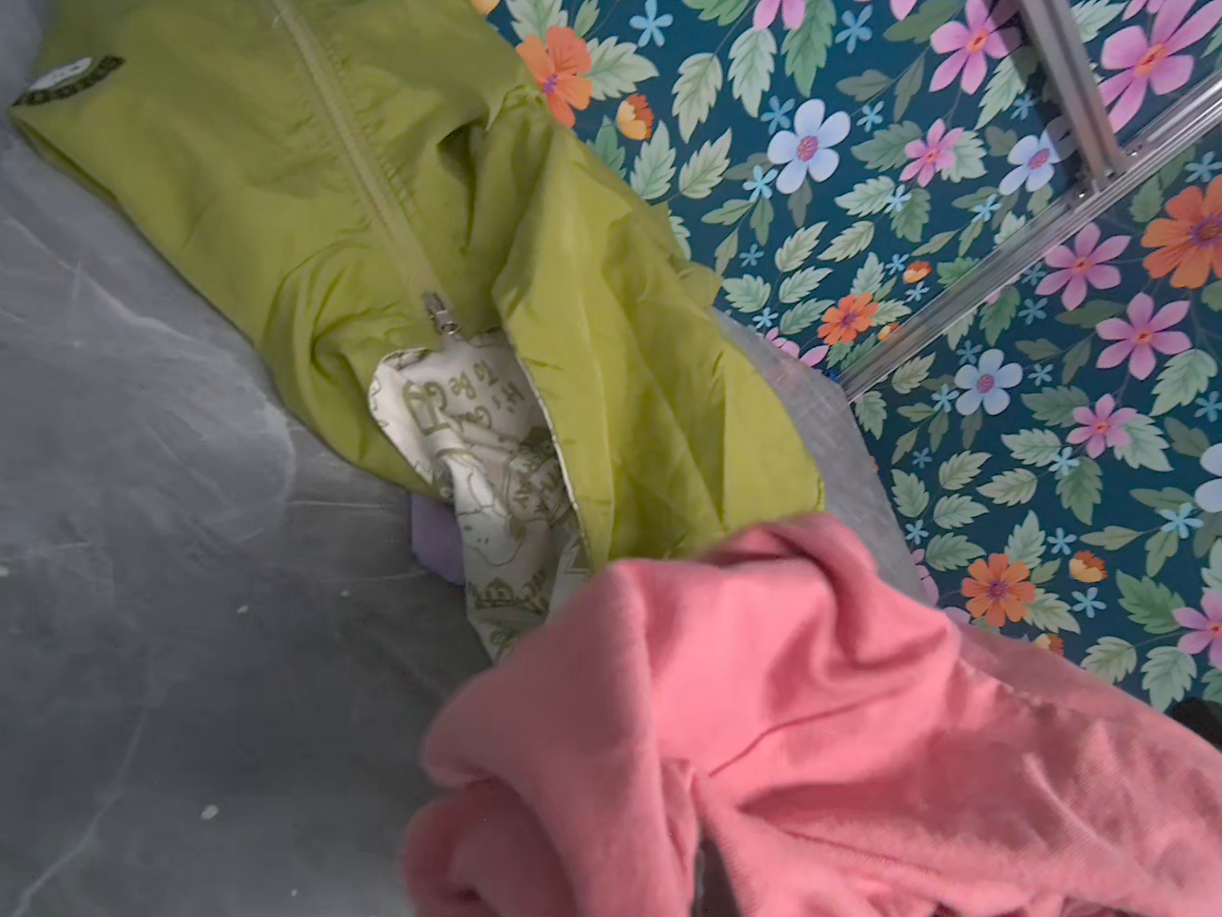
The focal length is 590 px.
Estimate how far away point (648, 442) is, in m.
0.324
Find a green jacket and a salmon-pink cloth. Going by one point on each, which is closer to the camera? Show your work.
Green jacket: at (331, 149), depth ≈ 30.2 cm
Salmon-pink cloth: at (951, 811), depth ≈ 13.3 cm
Comparison: 13.3 < 30.2
Answer: salmon-pink cloth
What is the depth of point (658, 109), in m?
0.554
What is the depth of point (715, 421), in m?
0.315
